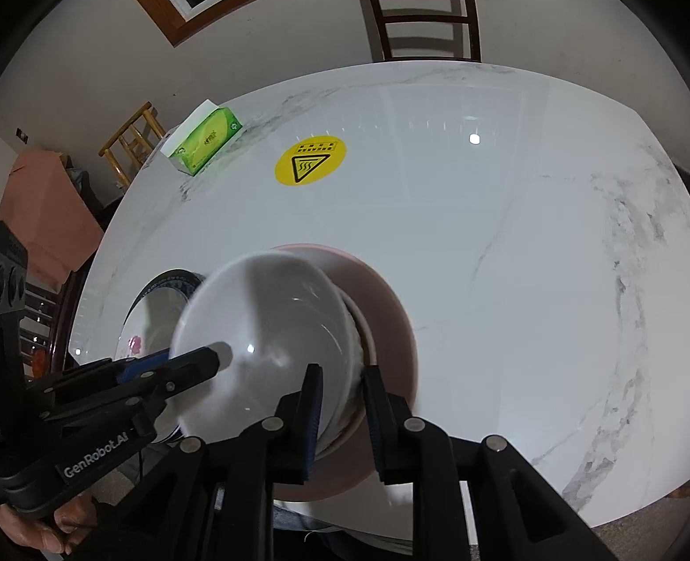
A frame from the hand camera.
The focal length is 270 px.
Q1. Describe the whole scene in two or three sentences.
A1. Black grippers are working around a white bowl above other dishes on a glossy, marble-patterned table. A green tissue pack and a yellow warning sticker are farther back on the tabletop. Chairs stand around the table, and a salmon-coloured cover hangs at the left.

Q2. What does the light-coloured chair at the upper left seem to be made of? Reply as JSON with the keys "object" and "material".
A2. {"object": "chair", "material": "wood or bamboo"}

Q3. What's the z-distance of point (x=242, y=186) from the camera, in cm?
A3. I'd say 34.5 cm.

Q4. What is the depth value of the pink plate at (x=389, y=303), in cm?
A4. Close to 13.5 cm.

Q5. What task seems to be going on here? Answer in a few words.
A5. Stacking or unstacking dishes

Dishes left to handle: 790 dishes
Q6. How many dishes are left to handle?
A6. There are 790 dishes left to handle.

